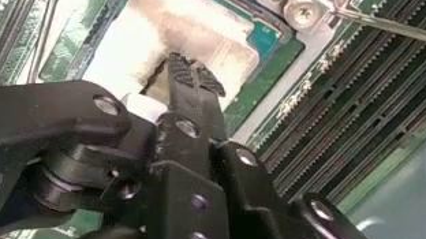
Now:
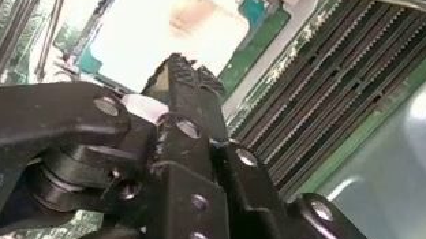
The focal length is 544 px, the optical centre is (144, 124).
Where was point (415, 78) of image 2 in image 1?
out of view
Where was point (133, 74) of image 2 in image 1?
hidden
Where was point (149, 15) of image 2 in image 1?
[146, 46]
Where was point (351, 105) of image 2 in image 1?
[370, 142]
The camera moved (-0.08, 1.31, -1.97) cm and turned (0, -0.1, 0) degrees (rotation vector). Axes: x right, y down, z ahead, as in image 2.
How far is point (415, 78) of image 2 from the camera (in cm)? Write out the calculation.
Same point in image 1: out of view, so can't triangulate
Estimated depth ~ 19.5 cm
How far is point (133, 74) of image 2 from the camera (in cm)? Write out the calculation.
Same point in image 1: hidden, so can't triangulate
Estimated depth ~ 18.9 cm
